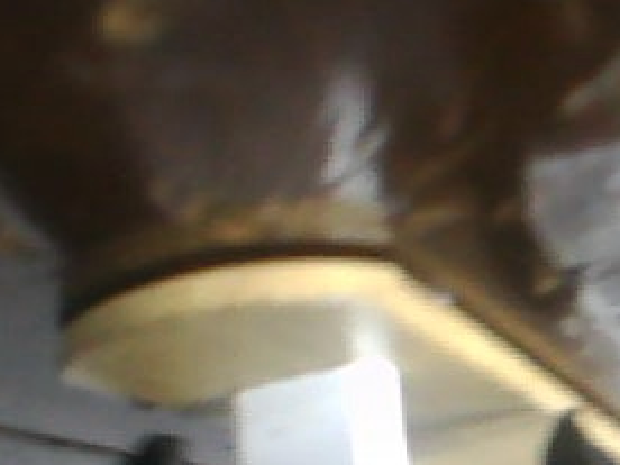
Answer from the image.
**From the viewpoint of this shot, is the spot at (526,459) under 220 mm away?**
yep

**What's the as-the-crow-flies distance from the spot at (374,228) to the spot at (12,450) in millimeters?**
67

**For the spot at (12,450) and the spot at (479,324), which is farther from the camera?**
spot at (12,450)

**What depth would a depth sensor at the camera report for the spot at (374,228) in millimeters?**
83

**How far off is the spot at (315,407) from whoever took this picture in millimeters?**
97

